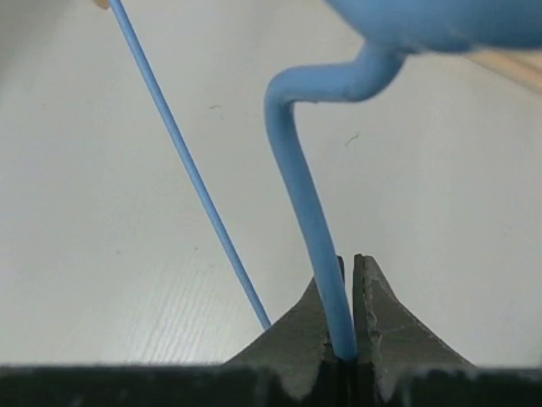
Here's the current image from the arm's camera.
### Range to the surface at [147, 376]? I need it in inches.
It's roughly 1.4 in from the lens.

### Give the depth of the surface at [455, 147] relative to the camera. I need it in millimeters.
Roughly 489 mm.

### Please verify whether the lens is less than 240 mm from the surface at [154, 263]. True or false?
False

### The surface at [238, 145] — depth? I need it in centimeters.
The surface at [238, 145] sits about 52.7 cm away.

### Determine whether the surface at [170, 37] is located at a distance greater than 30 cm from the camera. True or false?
True

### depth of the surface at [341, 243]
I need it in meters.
About 0.484 m from the camera.

